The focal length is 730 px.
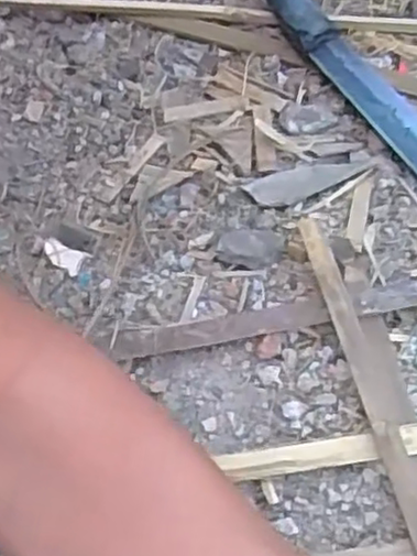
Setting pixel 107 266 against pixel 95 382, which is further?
pixel 107 266

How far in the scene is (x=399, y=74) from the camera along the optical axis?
0.585m

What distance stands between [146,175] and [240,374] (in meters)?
0.190

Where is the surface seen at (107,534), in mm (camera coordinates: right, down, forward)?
(-35, 91, 274)

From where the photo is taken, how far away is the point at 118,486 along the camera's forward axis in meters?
0.278

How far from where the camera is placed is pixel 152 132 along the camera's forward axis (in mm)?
610

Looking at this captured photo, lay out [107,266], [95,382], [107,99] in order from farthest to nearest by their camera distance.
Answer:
[107,99]
[107,266]
[95,382]

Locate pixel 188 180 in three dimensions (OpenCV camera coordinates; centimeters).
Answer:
(-1.5, -7.8, 57.9)

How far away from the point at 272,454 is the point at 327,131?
26.6cm

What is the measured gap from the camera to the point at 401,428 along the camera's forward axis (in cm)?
43.2

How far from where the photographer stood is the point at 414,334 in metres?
0.475

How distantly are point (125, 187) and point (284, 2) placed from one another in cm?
20.6

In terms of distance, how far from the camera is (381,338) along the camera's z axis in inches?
18.56

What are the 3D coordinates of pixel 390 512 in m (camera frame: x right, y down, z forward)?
(0.105, 0.135, 0.423)

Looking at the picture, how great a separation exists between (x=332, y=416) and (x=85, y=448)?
0.218 m

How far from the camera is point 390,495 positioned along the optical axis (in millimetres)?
428

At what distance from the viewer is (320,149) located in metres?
0.569

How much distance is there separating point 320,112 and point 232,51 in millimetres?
106

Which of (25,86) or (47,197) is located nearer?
(47,197)

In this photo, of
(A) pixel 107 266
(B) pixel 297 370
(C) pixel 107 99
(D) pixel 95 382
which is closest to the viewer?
(D) pixel 95 382

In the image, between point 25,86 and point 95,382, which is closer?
point 95,382

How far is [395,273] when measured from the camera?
508 millimetres

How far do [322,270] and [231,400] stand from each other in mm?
103
